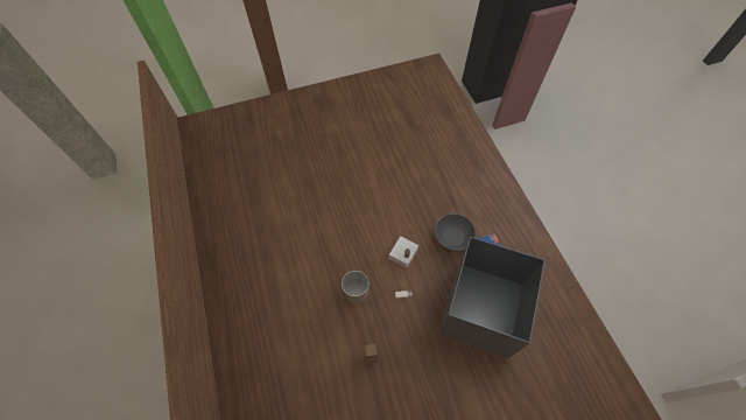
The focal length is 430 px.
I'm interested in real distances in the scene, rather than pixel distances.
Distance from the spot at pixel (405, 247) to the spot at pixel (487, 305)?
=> around 265mm
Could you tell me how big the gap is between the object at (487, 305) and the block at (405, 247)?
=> around 119mm
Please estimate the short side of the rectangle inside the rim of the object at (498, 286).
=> around 176mm
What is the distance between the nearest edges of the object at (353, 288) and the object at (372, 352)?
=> around 124mm
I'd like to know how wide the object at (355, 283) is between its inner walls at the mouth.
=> around 66mm
